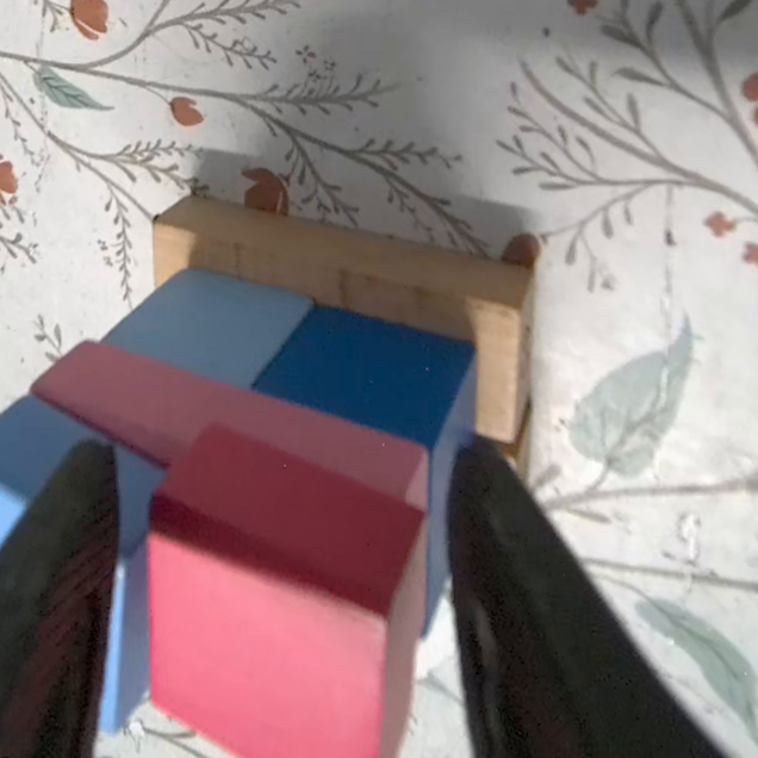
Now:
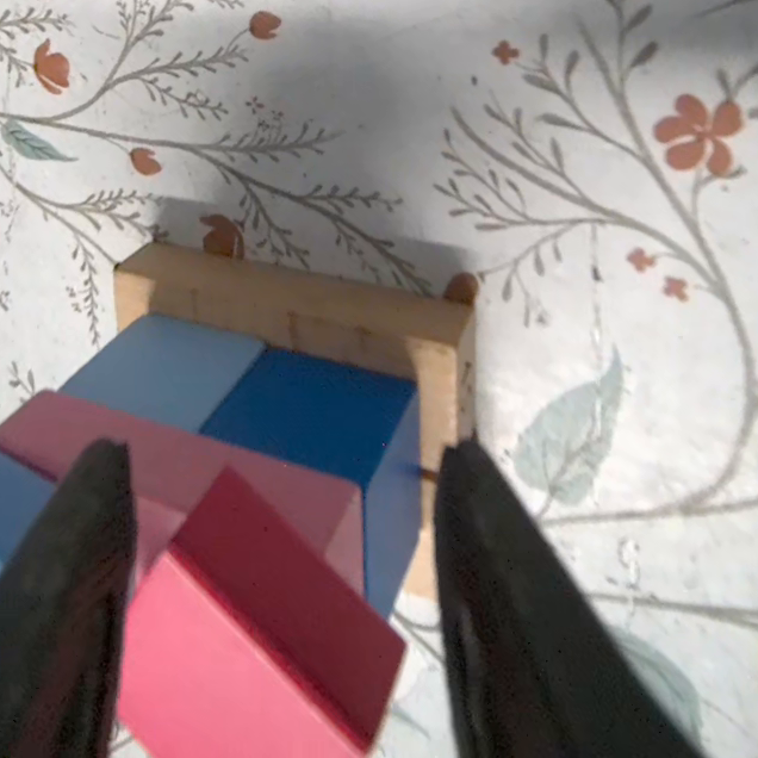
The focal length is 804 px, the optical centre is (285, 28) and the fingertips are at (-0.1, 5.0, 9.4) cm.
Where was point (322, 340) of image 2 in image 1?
[375, 299]
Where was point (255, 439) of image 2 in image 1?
[310, 396]
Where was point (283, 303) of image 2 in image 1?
[332, 260]
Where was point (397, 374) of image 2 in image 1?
[455, 337]
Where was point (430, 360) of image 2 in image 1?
[491, 323]
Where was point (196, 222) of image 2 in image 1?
[238, 175]
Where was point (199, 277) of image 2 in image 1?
[243, 231]
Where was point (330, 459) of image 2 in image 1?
[389, 419]
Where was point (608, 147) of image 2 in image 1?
[690, 104]
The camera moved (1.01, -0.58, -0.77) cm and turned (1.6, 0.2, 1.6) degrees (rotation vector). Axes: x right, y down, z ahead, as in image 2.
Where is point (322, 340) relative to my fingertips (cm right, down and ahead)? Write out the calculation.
In image 1: (375, 299)
Lens distortion: small
With the camera's turn undone = (375, 299) rotated by (-1.6, -0.2, -1.6) degrees = (381, 322)
Disparity in x = 381 - 322 = 59 px
Pixels from centre = 381 - 285 = 96 px
Depth = (focal length * move right - pixels from centre * move ahead) / disparity = (804 * 1.01 - 96 * (-0.77)) / 59 = (812.04 - (-73.92)) / 59 = 885.96 / 59 = 15.0 cm
Right of the camera ≈ 0.7 cm
Down from the camera ≈ 5.5 cm
From the fingertips = (right, down, depth) - fingertips = (0.7, 5.5, 15.0) - (-0.1, 5.0, 9.4) = (0.8, 0.5, 5.6) cm
Is that point where the fingertips would close? no
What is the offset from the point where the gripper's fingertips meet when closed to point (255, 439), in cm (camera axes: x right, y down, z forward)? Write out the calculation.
In image 1: (310, 396)
Lens distortion: small
With the camera's turn undone = (310, 396) rotated by (-1.6, -0.2, -1.6) degrees = (318, 423)
Disparity in x = 318 - 255 = 63 px
Pixels from centre = 318 - 285 = 33 px
Depth = (focal length * move right - pixels from centre * move ahead) / disparity = (804 * 1.01 - 33 * (-0.77)) / 63 = (812.04 - (-25.41)) / 63 = 837.45 / 63 = 13.3 cm
Right of the camera ≈ -0.5 cm
Down from the camera ≈ 6.4 cm
From the fingertips = (right, down, depth) - fingertips = (-0.5, 6.4, 13.3) - (-0.1, 5.0, 9.4) = (-0.4, 1.4, 3.9) cm
Is that point where the fingertips would close? no
